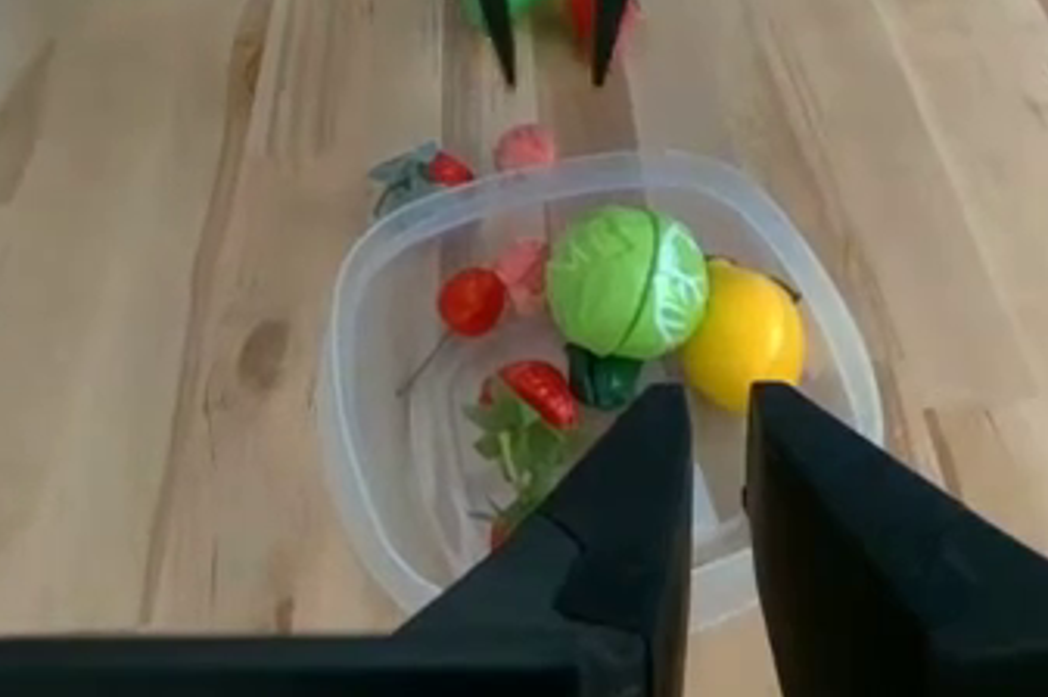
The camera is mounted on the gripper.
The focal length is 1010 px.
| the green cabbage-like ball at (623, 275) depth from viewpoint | 33.1 centimetres |
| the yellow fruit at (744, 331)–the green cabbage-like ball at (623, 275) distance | 5.0 centimetres |
